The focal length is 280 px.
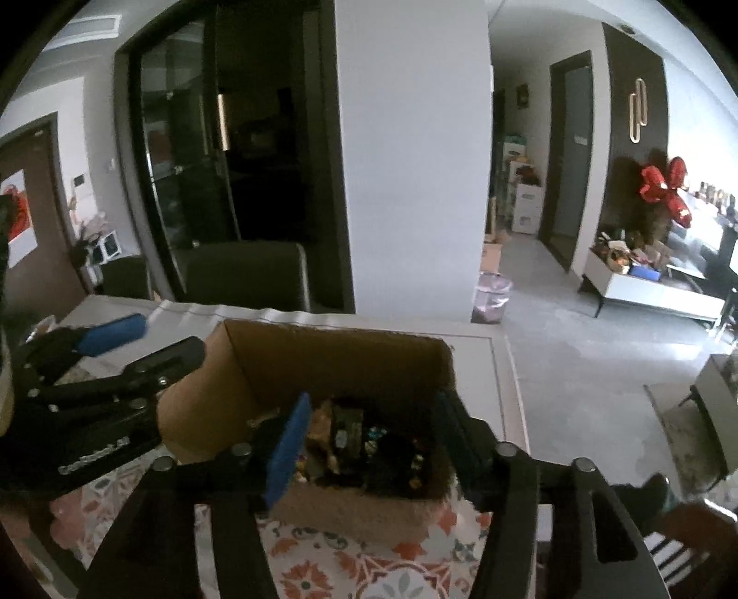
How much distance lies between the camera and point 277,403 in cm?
33.4

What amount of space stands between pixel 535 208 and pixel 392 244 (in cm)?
246.0

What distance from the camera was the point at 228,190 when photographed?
4.227 ft

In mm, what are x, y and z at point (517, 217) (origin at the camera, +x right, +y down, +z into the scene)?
(1644, -1144, 2824)

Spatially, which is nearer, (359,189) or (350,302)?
(359,189)

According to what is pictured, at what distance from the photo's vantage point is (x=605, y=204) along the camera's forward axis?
57.44 inches

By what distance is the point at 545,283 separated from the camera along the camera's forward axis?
200.7 centimetres

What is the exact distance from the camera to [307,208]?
1.366m

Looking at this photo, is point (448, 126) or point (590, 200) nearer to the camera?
point (448, 126)

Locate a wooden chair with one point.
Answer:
(682, 543)

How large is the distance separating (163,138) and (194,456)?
1.901 m

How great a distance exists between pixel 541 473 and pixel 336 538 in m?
0.253

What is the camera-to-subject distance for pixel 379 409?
30.0 cm

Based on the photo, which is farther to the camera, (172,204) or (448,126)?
(172,204)

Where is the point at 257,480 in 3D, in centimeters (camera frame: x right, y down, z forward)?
(-3.0, 4.3, 6.1)

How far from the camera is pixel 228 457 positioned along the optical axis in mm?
68

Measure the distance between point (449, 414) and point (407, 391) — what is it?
19.0 centimetres

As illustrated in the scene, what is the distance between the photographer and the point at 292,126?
112.6 cm
